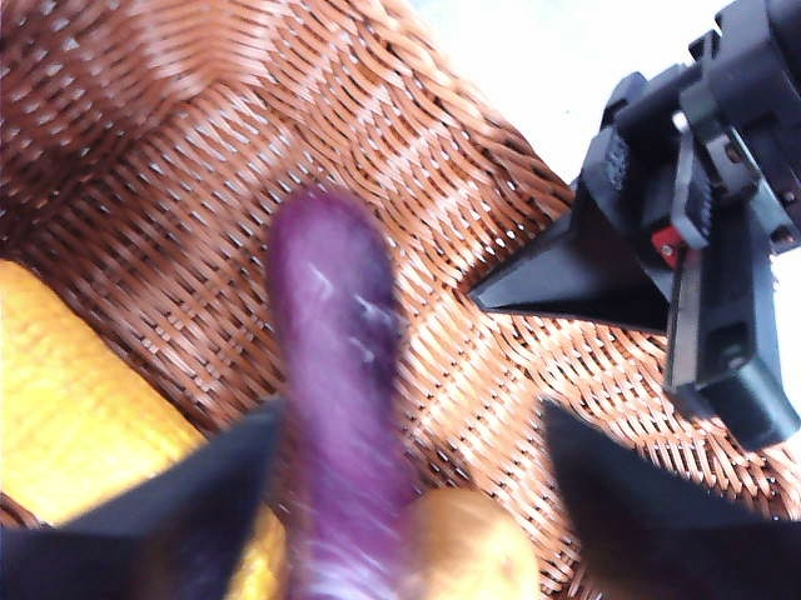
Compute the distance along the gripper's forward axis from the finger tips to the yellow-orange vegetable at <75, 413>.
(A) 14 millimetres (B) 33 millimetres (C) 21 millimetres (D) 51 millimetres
(B) 33 millimetres
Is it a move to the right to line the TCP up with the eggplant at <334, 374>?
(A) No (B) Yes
(A) No
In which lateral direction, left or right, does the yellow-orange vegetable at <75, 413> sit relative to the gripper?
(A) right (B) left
(B) left
